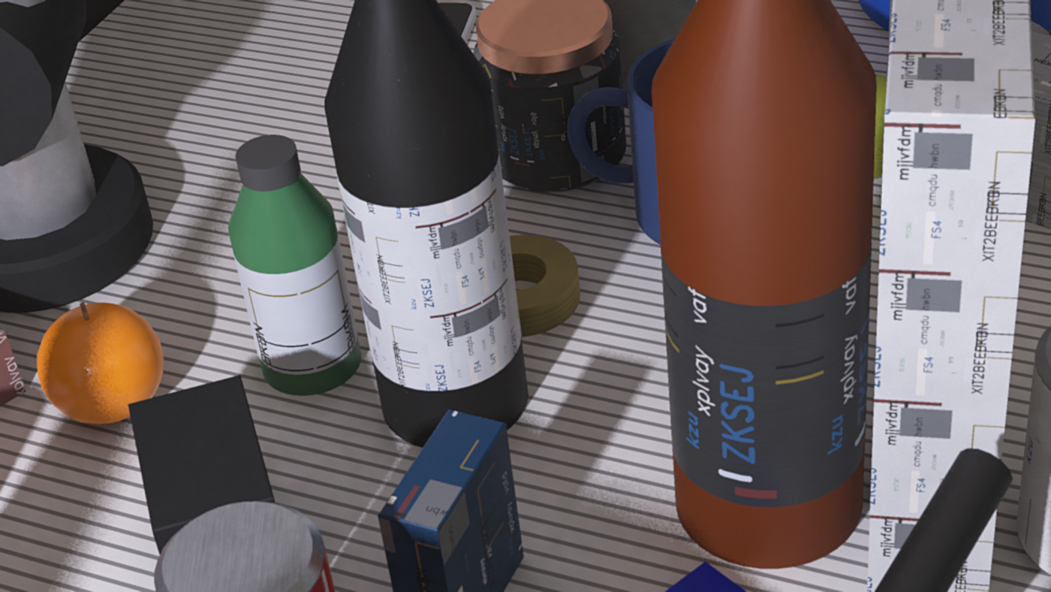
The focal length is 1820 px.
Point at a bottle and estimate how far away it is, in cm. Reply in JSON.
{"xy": [291, 272], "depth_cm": 90.2}
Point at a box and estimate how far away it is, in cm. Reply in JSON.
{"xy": [455, 512], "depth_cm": 76.2}
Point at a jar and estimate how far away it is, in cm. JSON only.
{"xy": [547, 85], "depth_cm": 102.2}
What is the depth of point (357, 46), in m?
0.791
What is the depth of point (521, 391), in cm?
91.9
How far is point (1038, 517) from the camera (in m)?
0.795
